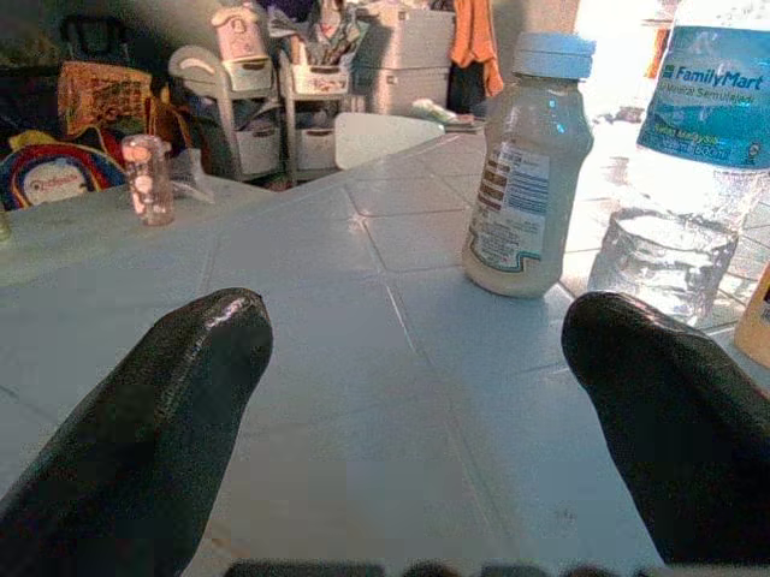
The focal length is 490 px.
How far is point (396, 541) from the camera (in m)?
0.147
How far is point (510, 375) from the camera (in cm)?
22.3
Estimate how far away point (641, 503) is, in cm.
8.0
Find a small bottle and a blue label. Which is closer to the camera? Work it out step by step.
Small bottle: pixel (538, 132), depth ≈ 24.6 cm
Blue label: pixel (710, 107), depth ≈ 20.4 cm
Comparison: 20.4 < 24.6
Closer to the camera: blue label
